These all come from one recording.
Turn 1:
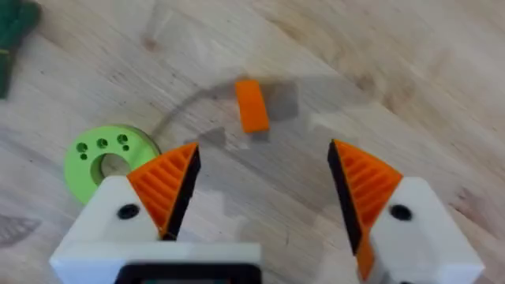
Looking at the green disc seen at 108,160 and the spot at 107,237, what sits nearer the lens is the spot at 107,237.
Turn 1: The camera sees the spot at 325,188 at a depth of 321 millimetres.
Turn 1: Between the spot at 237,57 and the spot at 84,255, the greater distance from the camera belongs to the spot at 237,57.
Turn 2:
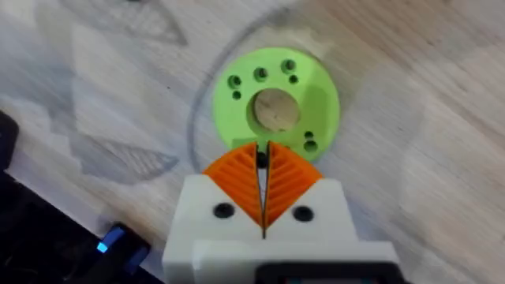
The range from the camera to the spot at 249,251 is 103 millimetres.
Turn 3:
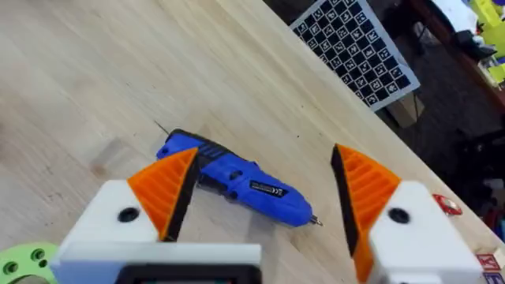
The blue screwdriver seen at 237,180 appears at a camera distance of 339 millimetres.
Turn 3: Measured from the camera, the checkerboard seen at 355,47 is 1413 millimetres away.
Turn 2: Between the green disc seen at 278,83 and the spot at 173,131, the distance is 104 millimetres.
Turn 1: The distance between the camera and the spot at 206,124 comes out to 301 millimetres.
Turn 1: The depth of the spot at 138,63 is 288 millimetres.
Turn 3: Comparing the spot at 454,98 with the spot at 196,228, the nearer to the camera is the spot at 196,228.
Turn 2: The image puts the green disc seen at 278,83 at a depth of 192 millimetres.
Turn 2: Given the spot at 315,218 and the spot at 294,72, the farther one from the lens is the spot at 294,72.
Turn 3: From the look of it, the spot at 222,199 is 365 millimetres from the camera.
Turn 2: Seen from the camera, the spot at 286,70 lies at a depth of 189 millimetres.
